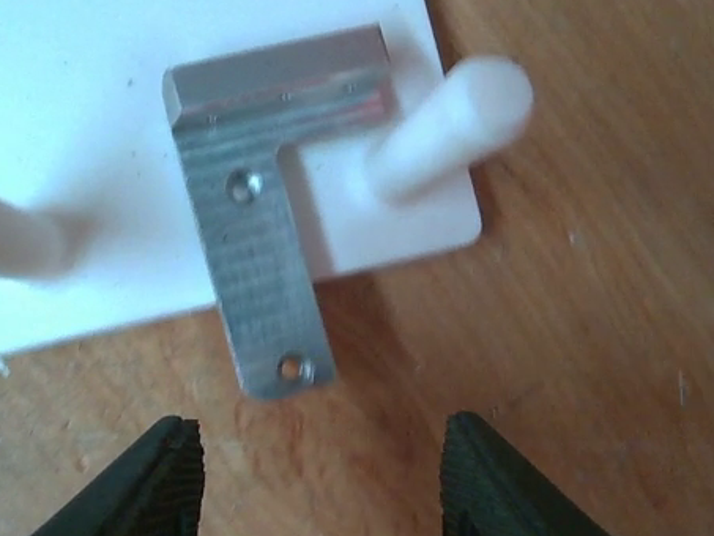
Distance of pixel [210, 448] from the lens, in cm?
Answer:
I'd say 14.6 centimetres.
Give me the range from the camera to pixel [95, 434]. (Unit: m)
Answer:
Maybe 0.141 metres.
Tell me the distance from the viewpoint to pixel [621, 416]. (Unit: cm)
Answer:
The depth is 16.9 centimetres.
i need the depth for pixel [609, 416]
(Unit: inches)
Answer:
Maybe 6.6 inches.
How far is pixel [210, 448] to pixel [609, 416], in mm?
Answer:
Around 104 millimetres.
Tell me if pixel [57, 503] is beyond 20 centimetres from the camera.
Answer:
No
